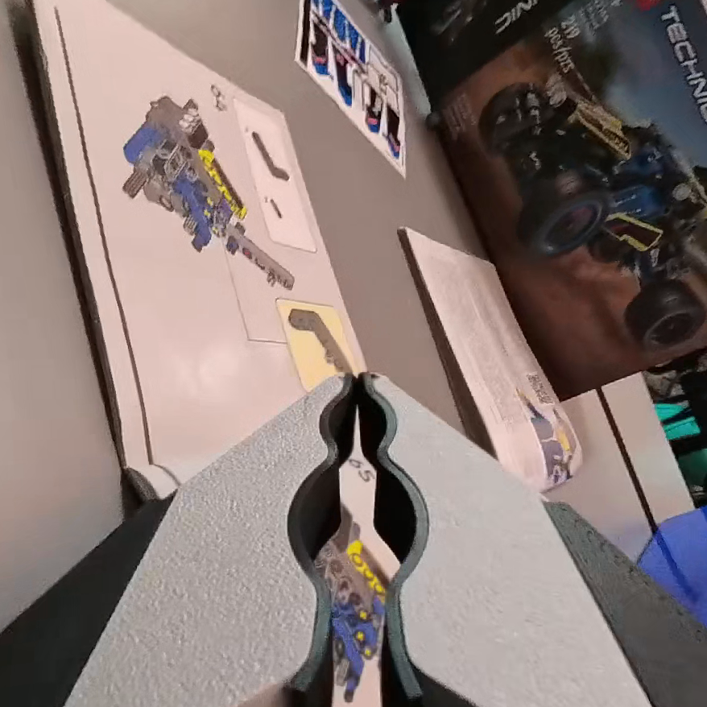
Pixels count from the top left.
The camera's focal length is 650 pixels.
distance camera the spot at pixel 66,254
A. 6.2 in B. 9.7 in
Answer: A
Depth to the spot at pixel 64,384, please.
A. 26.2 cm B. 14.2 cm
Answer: B
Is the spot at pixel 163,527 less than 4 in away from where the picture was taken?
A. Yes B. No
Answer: A
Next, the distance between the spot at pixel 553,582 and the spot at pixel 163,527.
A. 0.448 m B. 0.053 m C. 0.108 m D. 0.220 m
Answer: B
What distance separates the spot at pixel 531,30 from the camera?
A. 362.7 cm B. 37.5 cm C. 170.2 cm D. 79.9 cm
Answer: B
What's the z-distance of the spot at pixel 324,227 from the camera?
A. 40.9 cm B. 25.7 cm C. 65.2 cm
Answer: B
